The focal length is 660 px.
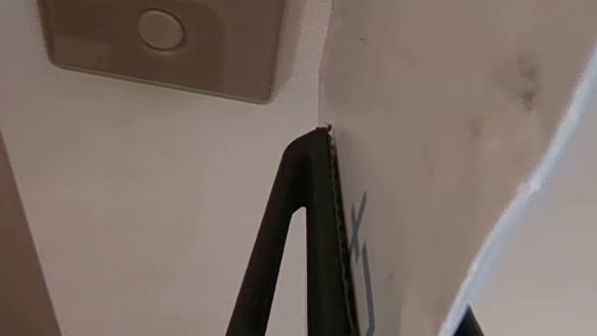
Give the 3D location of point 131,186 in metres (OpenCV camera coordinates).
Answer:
(-0.066, 0.007, 0.252)

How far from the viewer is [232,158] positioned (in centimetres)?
23.0

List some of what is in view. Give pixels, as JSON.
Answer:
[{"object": "sign", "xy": [455, 75]}]

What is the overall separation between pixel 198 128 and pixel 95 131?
0.041 meters

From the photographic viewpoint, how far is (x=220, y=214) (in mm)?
254

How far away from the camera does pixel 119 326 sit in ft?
1.145

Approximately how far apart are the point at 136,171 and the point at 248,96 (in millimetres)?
72

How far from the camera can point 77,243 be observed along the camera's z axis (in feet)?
0.964

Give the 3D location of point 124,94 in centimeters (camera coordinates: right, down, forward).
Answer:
(-5.8, -2.5, 21.7)

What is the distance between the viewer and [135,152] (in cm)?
23.7

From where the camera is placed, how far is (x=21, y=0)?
199 mm

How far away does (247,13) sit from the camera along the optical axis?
0.571 ft

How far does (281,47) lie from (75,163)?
4.34 inches

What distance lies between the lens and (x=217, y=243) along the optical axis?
26.8 centimetres
